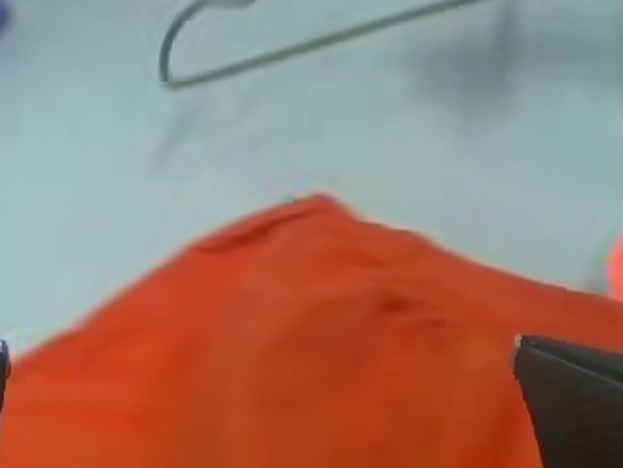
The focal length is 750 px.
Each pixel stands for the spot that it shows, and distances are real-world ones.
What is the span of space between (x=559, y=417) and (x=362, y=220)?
0.248m

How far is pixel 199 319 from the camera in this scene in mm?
306

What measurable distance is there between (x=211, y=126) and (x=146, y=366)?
0.196 metres

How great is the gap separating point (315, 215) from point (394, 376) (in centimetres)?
9.8

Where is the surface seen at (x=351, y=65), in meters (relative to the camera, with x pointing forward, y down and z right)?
(0.486, -0.105, 0.023)

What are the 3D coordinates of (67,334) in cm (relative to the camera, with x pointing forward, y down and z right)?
(31.4, 4.4, -10.6)

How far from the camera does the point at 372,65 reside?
0.483 metres

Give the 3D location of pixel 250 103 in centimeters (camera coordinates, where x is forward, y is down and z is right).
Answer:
(46.6, -8.0, -3.8)

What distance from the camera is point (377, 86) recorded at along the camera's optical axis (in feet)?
1.524

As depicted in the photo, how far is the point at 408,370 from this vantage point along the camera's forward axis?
0.899 feet

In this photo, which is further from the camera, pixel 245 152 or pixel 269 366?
pixel 245 152

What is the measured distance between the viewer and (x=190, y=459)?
0.252m

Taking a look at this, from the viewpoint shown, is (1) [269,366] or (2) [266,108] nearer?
(1) [269,366]

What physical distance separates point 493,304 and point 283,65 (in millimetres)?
257

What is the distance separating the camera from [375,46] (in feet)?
1.643

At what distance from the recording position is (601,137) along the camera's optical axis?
1.311 feet

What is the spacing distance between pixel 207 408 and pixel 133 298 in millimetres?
79

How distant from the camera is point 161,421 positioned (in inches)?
10.62

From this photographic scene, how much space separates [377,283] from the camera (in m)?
0.305

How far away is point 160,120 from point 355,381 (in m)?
0.254

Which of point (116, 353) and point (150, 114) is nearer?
point (116, 353)
